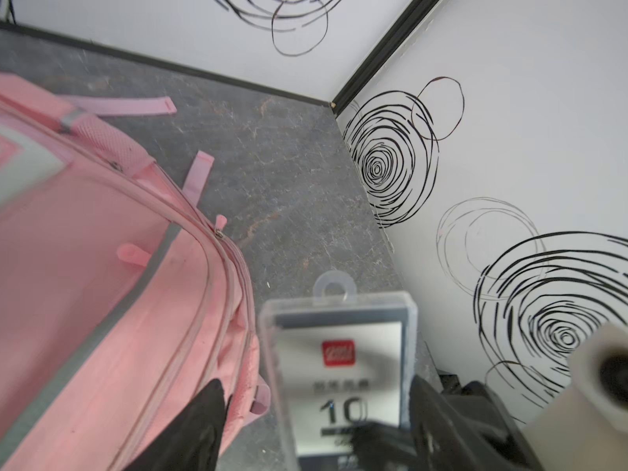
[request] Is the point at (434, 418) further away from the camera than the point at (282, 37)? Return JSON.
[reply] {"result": false}
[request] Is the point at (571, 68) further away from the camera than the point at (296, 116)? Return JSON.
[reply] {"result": false}
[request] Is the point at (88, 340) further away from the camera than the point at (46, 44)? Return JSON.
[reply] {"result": false}
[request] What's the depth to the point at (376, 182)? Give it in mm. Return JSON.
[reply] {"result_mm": 715}
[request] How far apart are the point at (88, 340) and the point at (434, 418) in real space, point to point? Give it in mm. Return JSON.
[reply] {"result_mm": 204}
